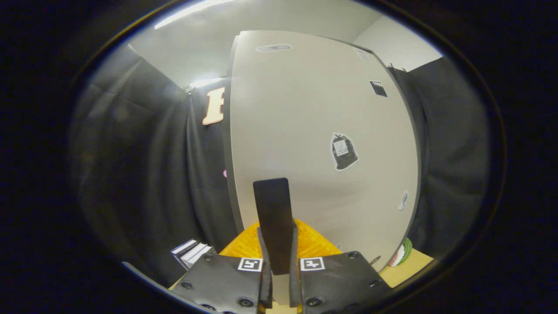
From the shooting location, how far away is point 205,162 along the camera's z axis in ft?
2.337

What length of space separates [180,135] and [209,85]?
509mm

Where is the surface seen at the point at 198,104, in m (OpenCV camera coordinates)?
(-0.588, -0.470, 0.794)

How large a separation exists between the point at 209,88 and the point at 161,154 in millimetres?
650

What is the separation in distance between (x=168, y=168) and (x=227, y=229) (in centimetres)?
48.8

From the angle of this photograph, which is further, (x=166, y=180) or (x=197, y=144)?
(x=197, y=144)

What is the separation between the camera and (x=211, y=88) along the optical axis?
81.8 cm

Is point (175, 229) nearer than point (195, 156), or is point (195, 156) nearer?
point (175, 229)

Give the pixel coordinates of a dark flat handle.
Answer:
(272, 200)

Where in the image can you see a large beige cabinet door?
(314,113)

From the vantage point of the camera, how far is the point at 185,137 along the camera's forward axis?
0.732m

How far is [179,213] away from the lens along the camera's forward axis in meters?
0.553

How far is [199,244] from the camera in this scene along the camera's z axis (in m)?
0.379

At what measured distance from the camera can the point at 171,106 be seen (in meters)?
0.606

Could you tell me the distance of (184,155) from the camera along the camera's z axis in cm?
70.4

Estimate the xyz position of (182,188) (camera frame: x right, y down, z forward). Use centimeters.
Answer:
(-54.5, 15.8, 62.5)

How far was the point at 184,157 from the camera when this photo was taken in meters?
0.699

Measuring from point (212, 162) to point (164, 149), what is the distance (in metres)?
0.291

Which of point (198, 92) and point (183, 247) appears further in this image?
point (198, 92)
